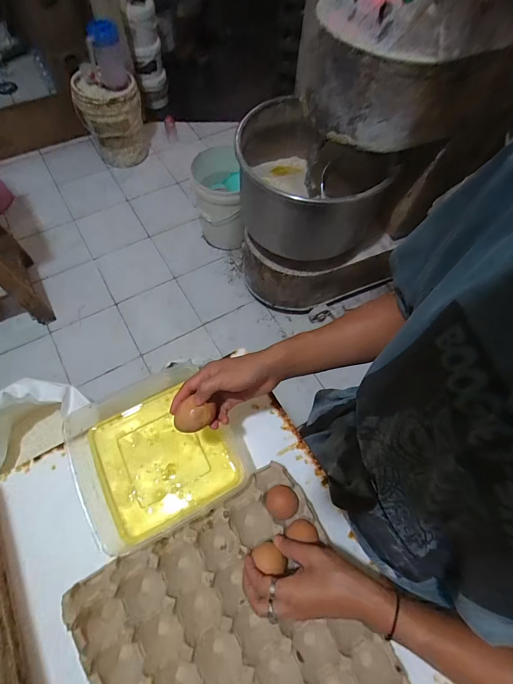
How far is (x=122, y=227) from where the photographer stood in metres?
1.760

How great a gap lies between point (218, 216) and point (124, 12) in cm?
125.2

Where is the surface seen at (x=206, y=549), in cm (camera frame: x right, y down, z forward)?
(-6.5, 27.1, 43.1)

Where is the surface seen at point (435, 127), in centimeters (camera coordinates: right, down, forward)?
(46.2, -55.4, 85.5)

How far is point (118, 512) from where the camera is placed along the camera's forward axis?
46.2 centimetres

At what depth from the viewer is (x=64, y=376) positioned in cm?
142.2

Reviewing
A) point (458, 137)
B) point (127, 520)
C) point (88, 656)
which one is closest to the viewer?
point (88, 656)

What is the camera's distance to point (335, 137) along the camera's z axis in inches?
34.50

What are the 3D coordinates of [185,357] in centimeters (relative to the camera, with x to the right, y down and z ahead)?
(-30.5, 6.4, 142.1)

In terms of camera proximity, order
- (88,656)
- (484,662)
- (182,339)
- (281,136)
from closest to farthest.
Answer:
(484,662) < (88,656) < (281,136) < (182,339)

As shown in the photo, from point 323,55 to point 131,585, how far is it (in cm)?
104.4

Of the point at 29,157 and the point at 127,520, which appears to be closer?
the point at 127,520

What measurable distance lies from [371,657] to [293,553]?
0.599ft

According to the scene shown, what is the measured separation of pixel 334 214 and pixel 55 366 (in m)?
1.270

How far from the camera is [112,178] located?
5.709 feet

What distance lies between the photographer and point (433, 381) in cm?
29.1

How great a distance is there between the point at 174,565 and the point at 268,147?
4.135ft

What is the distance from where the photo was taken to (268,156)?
122.7 centimetres

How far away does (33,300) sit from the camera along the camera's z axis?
133.9 centimetres

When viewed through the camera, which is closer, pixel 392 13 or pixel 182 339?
pixel 392 13

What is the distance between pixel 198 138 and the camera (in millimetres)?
1905

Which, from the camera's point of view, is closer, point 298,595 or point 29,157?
point 298,595

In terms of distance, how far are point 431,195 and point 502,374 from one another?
1.090 m
